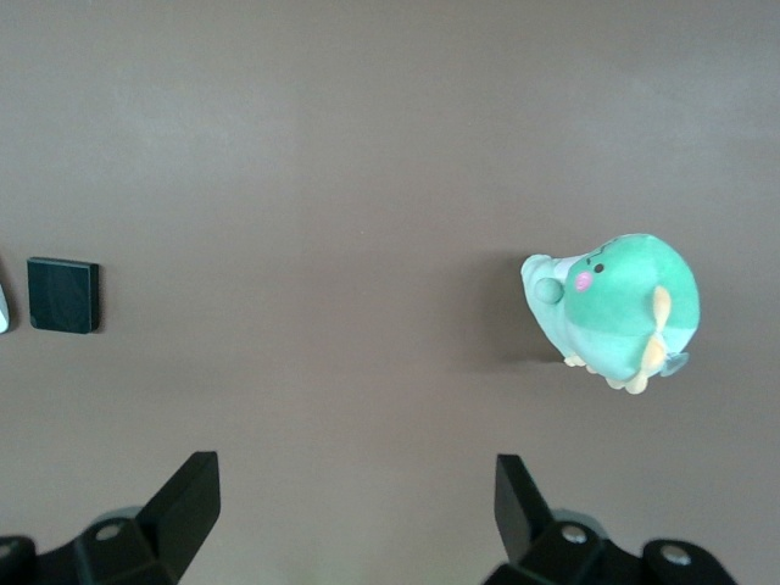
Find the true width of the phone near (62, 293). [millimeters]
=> 77
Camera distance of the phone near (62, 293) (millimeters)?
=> 537
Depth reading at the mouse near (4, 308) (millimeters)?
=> 549
